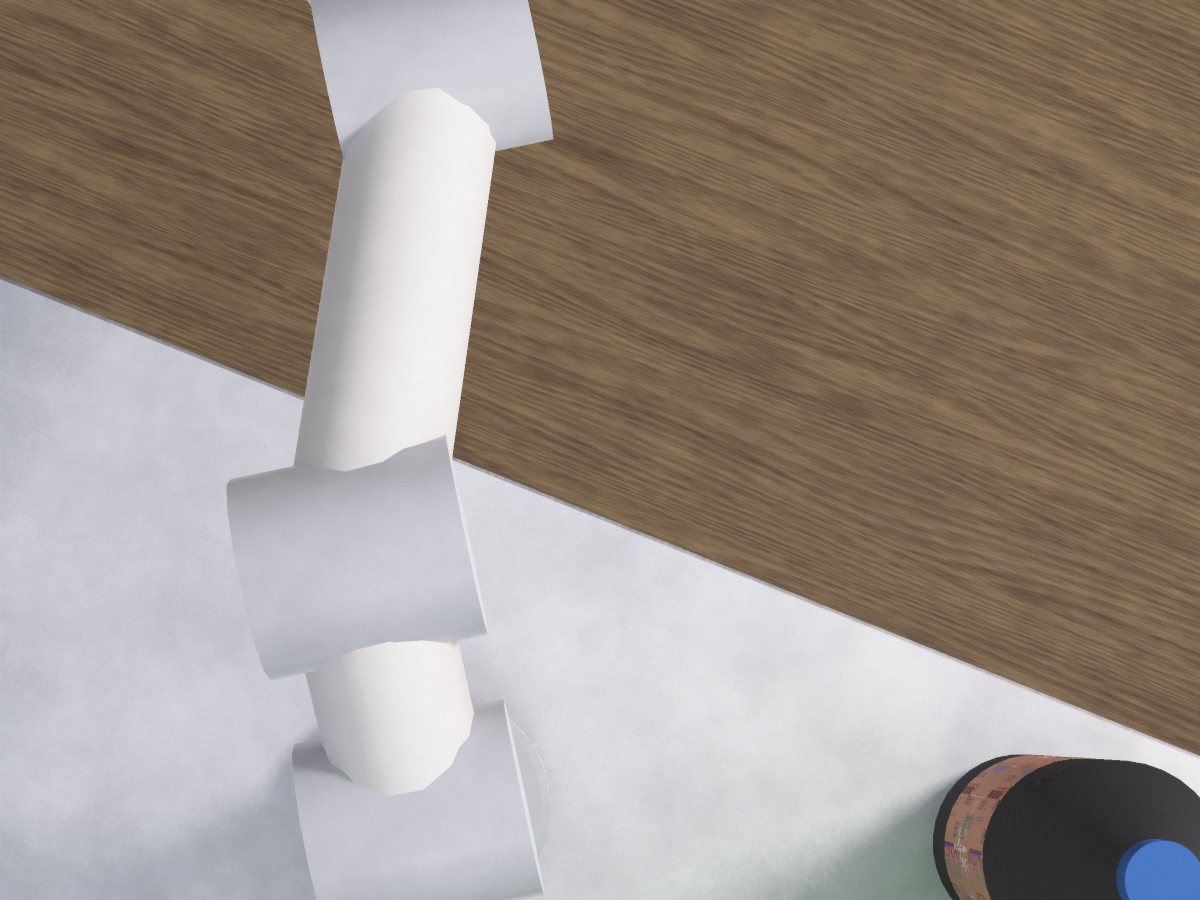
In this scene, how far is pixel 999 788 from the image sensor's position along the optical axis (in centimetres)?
117.8

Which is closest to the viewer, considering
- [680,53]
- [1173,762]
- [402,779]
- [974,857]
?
[402,779]

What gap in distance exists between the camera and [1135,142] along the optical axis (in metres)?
2.270

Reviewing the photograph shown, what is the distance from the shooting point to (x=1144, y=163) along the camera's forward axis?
2.268m

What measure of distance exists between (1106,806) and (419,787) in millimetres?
276

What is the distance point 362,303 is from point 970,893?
393mm

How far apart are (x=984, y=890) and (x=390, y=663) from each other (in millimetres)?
289

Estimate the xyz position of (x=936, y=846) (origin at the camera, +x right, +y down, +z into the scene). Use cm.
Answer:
(16.4, 19.3, 129.2)

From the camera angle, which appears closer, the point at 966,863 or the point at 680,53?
the point at 966,863

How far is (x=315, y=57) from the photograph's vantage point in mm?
2267

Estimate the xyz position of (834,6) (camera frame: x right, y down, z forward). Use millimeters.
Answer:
(202, -382, 2278)

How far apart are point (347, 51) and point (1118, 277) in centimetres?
126.6

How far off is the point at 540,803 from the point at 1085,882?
0.321 metres

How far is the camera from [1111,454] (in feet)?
7.354

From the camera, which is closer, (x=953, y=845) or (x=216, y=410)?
(x=953, y=845)

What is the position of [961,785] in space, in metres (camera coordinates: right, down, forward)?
(0.175, 0.163, 1.285)

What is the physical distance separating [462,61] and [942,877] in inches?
18.45

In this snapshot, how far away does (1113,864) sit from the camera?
3.338 feet

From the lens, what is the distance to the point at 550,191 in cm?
225.8

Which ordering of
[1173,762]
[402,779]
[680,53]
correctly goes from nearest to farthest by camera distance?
1. [402,779]
2. [1173,762]
3. [680,53]

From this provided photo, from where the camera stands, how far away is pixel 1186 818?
1.050 metres

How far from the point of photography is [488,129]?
1.134 m

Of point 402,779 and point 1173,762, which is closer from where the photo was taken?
point 402,779
